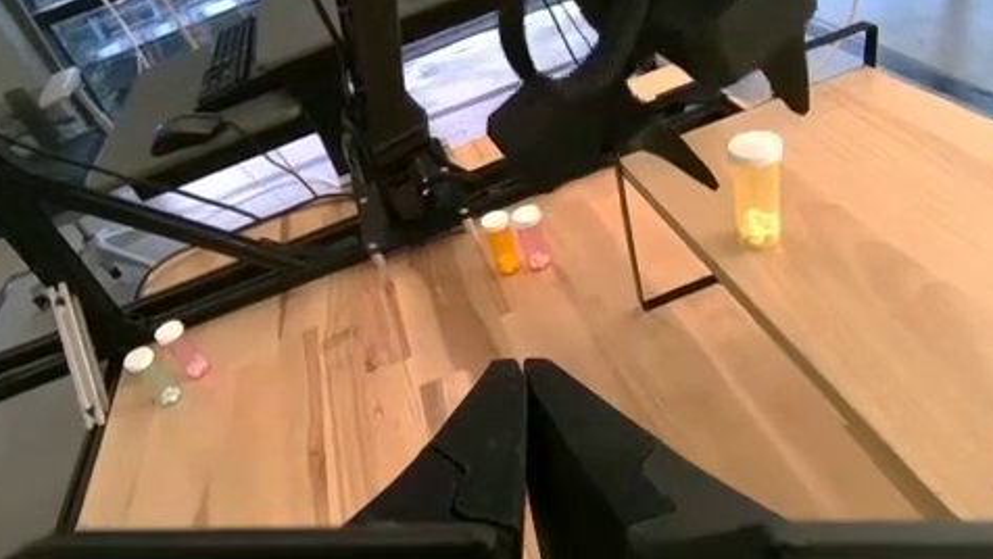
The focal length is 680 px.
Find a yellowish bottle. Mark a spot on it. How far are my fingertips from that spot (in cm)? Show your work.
Where the fingertips would meet: at (531, 384), depth: about 10.9 cm
Yellowish bottle: at (756, 147), depth: about 34.7 cm
Ahead = object depth - fingertip depth = 34.7 - 10.9 = 23.8 cm
Right of the fingertips: about 13.8 cm
Down from the fingertips: about -8.1 cm
Total distance = sqrt(ahead^2 + right^2 + down^2) = sqrt(23.8^2 + 13.8^2 + (-8.1)^2) = 28.7 cm
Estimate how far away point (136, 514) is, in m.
0.558
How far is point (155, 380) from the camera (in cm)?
65.8
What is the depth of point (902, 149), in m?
0.404
